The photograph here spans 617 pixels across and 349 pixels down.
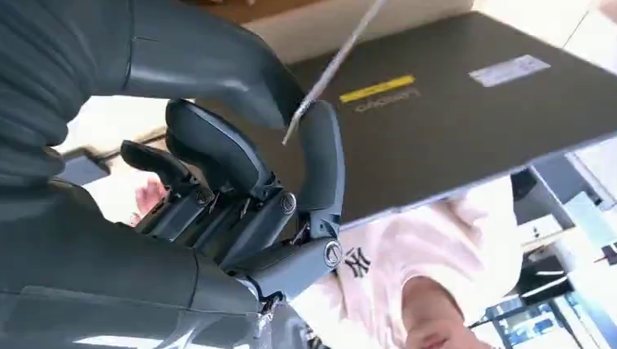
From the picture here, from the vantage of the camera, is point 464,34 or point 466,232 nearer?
point 464,34

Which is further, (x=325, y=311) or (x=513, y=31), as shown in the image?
(x=325, y=311)

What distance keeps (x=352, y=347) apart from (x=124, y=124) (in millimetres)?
650

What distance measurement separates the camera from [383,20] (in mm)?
434

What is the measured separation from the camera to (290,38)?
0.395 metres

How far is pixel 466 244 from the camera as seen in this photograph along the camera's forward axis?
2.497ft

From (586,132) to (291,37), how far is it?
29.0 centimetres

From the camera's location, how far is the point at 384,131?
308 millimetres

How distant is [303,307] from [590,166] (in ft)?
1.965

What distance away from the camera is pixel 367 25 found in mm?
431

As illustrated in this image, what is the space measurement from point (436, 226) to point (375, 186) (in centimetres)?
60.8

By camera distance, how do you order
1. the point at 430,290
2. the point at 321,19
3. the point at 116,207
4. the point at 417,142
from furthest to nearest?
the point at 430,290 > the point at 116,207 > the point at 321,19 > the point at 417,142

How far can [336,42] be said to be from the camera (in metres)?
0.426

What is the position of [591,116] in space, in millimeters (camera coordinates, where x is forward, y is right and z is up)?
(276, 223, 46)

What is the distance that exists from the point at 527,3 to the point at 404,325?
0.596 m

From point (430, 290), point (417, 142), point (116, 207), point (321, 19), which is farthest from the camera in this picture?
point (430, 290)

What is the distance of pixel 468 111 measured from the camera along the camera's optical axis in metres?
0.308

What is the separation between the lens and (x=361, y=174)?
0.274m

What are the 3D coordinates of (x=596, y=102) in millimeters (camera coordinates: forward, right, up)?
(288, 236, 60)

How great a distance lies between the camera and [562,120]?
27.8cm

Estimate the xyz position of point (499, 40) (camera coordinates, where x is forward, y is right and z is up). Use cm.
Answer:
(39.2, 21.2, 15.0)

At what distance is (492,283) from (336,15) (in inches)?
25.36
